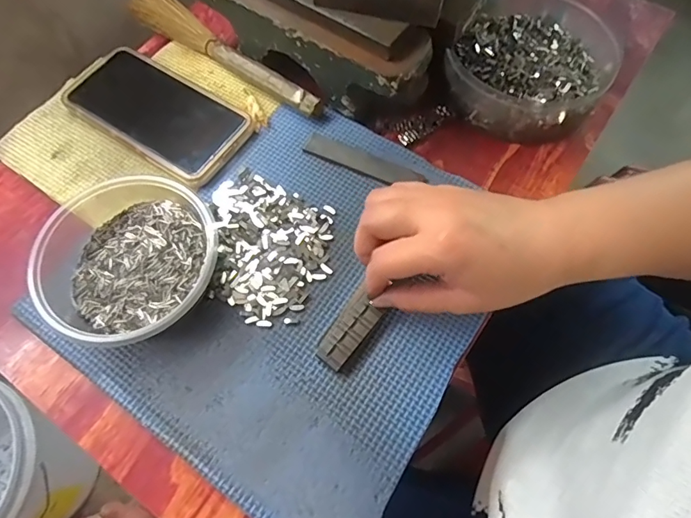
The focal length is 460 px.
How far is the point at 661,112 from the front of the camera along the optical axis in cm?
138.8

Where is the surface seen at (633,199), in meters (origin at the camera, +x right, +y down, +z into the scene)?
(0.168, -0.035, 0.272)

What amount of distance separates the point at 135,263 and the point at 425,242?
0.194m

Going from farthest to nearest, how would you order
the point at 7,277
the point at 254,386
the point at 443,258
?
the point at 7,277, the point at 254,386, the point at 443,258

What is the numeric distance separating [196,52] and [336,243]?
23.8 centimetres

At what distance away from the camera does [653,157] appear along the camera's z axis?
139.0cm

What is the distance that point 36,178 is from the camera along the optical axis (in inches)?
14.73

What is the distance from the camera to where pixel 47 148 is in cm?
38.6

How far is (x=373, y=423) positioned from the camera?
289 millimetres

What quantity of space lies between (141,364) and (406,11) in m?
0.299

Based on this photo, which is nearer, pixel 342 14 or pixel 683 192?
pixel 683 192

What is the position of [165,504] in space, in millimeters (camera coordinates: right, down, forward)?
(-110, 150, 282)

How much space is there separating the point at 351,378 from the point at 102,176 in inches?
10.10

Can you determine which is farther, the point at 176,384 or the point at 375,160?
the point at 375,160

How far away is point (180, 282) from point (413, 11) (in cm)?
24.2

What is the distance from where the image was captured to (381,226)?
272mm

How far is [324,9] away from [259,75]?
0.087m

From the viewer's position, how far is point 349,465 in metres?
0.280

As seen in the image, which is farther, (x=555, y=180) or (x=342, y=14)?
(x=555, y=180)

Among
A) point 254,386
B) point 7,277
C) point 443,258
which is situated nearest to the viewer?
point 443,258

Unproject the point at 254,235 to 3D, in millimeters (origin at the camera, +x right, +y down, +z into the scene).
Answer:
(-66, -17, 336)

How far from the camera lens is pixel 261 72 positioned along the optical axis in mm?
394

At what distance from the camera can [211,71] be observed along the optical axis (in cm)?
41.9
